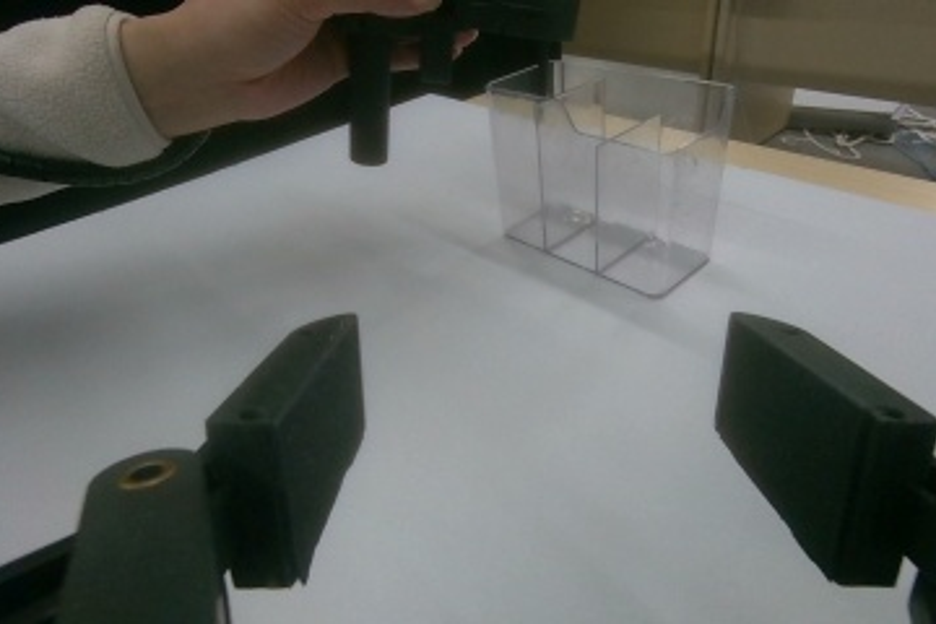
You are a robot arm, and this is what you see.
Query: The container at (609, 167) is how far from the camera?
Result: 29.1 cm
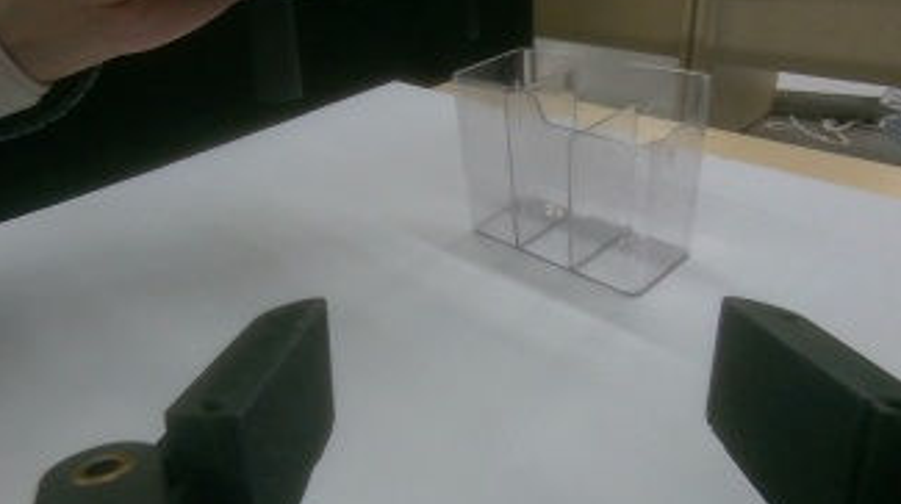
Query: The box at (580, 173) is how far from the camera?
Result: 30.1 cm
